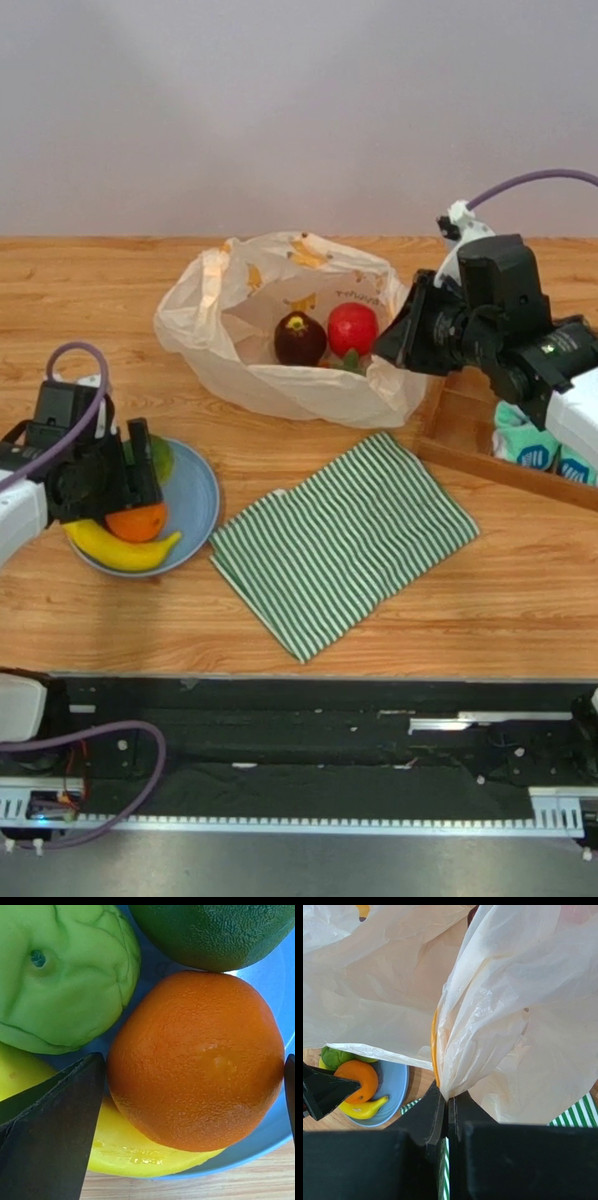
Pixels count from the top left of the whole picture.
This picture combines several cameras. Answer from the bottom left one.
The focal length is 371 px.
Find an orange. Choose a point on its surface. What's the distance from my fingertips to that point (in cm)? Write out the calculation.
Where the fingertips would meet: pixel (194, 1065), depth: about 14.9 cm
Orange: pixel (196, 1052), depth: about 12.3 cm
Forward = object depth - fingertip depth = 12.3 - 14.9 = -2.6 cm
Right of the fingertips: about 0.1 cm
Down from the fingertips: about -0.7 cm
Total distance = sqrt(forward^2 + right^2 + down^2) = sqrt((-2.6)^2 + 0.1^2 + (-0.7)^2) = 2.7 cm
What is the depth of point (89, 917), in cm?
11.6
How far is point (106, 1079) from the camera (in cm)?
14.4
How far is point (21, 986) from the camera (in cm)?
11.2
